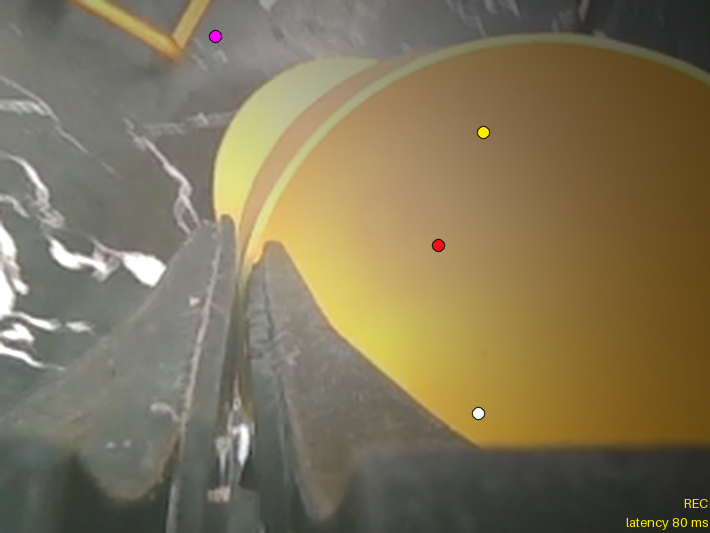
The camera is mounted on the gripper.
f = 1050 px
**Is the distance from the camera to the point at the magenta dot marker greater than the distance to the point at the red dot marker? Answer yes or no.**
Yes

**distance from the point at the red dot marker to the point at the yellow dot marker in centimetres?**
3.0 centimetres

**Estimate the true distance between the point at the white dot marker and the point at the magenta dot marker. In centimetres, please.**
17.6 centimetres

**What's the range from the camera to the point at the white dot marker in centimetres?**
20.7 centimetres

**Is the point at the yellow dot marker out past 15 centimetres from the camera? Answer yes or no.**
Yes

